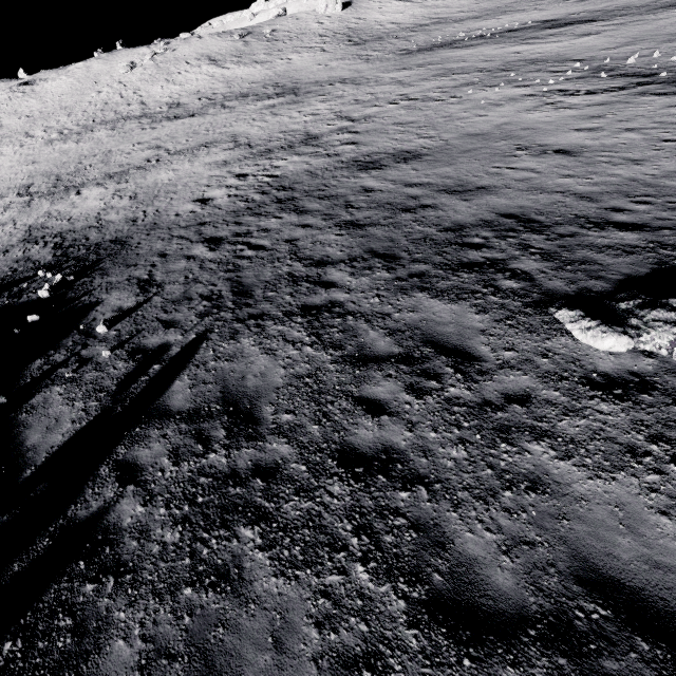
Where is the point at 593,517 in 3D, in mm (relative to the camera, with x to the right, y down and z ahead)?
(3033, 2129, 4020)

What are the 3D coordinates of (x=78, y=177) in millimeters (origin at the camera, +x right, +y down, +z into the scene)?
(-19875, -12265, 25906)

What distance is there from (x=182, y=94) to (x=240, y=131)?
21.8 m

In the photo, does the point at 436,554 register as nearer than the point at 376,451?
Yes

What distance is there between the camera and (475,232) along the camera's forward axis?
961 centimetres

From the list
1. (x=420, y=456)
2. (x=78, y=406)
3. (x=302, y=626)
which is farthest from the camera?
(x=78, y=406)

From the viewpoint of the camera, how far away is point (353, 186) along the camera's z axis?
1412 cm

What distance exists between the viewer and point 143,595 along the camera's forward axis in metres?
4.08

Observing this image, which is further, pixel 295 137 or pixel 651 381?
pixel 295 137

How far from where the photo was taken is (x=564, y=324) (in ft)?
20.9

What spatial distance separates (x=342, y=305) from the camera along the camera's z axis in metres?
8.05

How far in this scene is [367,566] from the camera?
3.98m

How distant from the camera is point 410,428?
5.36 meters

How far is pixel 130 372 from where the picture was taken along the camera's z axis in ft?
24.1

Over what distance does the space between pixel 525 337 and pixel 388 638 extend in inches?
203

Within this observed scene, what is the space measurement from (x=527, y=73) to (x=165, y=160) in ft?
81.7

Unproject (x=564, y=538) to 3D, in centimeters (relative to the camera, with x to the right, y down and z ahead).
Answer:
(262, 231, 391)

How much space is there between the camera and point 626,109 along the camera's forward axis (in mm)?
14516

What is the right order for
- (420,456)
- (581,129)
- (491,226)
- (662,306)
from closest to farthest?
(420,456)
(662,306)
(491,226)
(581,129)

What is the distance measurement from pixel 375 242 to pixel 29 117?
59830mm

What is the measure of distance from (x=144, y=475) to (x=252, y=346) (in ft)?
10.2

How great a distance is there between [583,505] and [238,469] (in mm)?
4672

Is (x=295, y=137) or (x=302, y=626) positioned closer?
(x=302, y=626)
